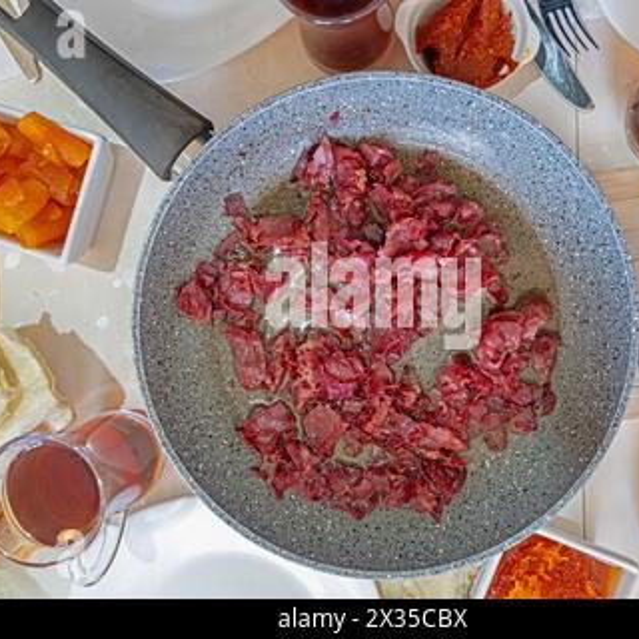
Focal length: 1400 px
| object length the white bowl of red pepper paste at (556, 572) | 86 millimeters |
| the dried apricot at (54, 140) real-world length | 42 millimeters |
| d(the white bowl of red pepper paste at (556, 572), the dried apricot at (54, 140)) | 353 millimeters |
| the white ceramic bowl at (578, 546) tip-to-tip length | 83 millimeters |
